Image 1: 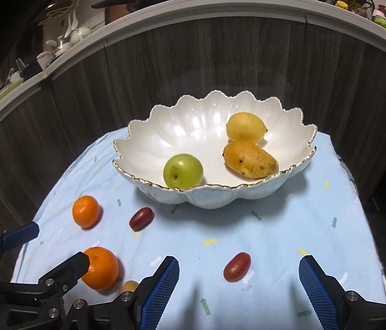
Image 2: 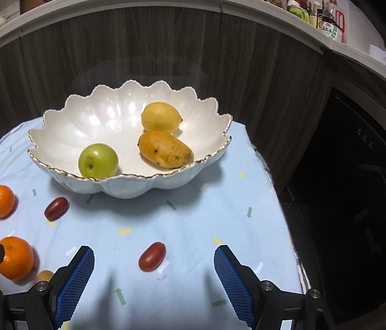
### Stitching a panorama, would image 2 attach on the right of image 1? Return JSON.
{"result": "yes"}

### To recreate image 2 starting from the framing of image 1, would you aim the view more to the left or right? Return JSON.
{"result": "right"}

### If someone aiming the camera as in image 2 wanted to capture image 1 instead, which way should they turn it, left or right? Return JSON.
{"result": "left"}

